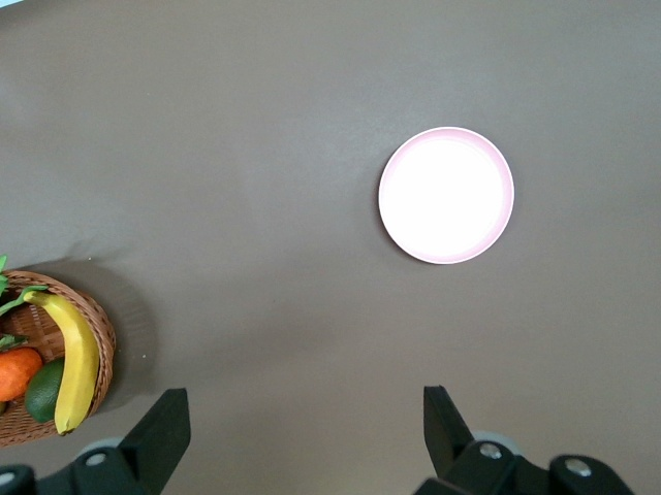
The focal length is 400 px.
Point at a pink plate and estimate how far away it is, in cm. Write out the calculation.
Location: (445, 196)
Edges: (446, 127), (446, 264)
Apparent size = 264 − 127 = 137 px
Actual size ≈ 20.0 cm
Depth = focal length × actual size ÷ apparent size = 400 × 20.0 ÷ 137 = 58.4 cm
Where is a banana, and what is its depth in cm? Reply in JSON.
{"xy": [73, 355], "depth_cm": 54.6}
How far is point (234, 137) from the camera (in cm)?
58.4
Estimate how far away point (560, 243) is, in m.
0.61
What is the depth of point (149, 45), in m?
0.57
